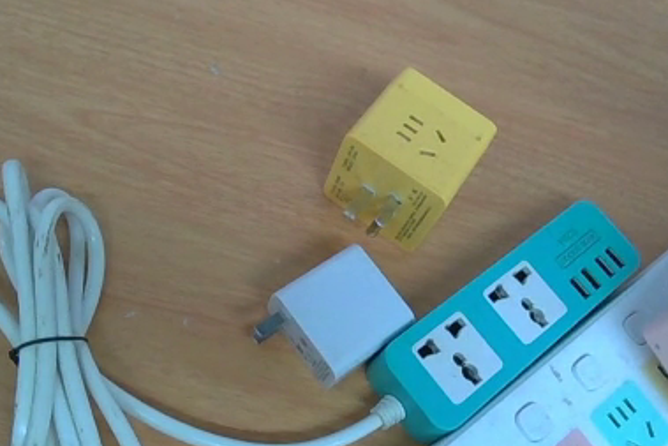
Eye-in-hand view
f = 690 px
Question: Across, is the yellow cube adapter bigger than 0.9 in?
Answer: yep

Question: camera to the yellow cube adapter distance pls
Answer: 12.9 in from the camera.

